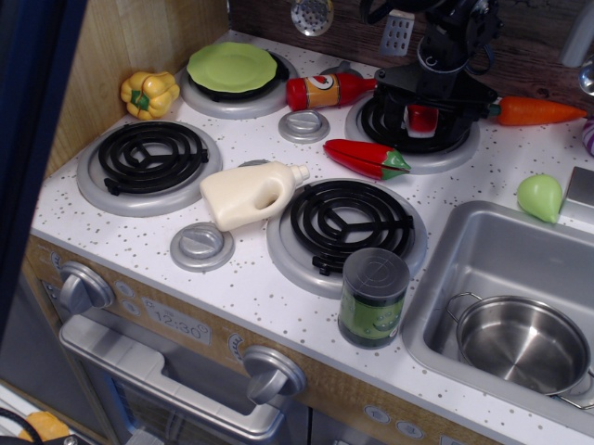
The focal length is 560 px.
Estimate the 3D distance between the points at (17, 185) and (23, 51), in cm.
3.8
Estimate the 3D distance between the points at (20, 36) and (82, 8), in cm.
1.8
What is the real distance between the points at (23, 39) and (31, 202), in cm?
4.8
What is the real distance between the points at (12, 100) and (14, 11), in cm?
2.2
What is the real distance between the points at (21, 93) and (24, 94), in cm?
0.1
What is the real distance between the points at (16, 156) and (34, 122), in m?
0.010
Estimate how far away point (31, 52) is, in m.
0.144
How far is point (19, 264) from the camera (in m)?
0.173
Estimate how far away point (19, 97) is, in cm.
14.7
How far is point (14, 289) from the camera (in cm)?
17.6
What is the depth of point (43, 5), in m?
0.141
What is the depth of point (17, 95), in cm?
14.7
